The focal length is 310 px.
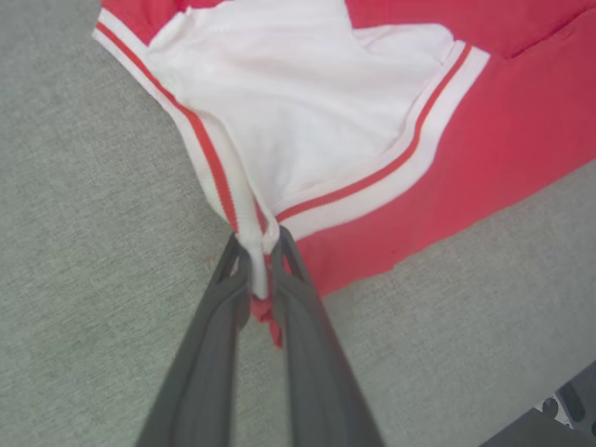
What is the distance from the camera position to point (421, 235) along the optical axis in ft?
0.53

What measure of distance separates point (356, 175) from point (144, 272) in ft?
0.37

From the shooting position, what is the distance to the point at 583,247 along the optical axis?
0.19 meters

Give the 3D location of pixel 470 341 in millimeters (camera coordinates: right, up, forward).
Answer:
(95, -65, 175)

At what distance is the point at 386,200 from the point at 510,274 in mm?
89

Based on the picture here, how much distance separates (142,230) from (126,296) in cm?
3.3

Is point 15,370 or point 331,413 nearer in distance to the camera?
point 331,413

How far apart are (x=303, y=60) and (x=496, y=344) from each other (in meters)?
0.19

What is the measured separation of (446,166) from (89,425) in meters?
0.22

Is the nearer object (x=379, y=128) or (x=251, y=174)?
(x=251, y=174)

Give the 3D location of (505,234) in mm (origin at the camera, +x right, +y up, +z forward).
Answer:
(115, -6, 176)

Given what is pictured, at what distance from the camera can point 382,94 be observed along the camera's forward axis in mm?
157

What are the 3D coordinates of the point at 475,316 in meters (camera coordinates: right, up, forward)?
(0.097, -0.051, 0.174)

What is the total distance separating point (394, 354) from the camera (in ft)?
0.54

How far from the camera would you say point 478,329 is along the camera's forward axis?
0.17 m

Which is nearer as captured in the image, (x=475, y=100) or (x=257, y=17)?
(x=257, y=17)

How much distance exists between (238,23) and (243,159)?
0.07 m

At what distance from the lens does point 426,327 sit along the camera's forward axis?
16.8cm

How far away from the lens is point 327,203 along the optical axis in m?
0.15

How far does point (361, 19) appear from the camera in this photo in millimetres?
160

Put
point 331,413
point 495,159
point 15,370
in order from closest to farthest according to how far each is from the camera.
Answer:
1. point 331,413
2. point 15,370
3. point 495,159

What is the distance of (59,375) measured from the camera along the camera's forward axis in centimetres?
13.3

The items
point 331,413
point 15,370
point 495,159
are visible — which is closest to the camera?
point 331,413
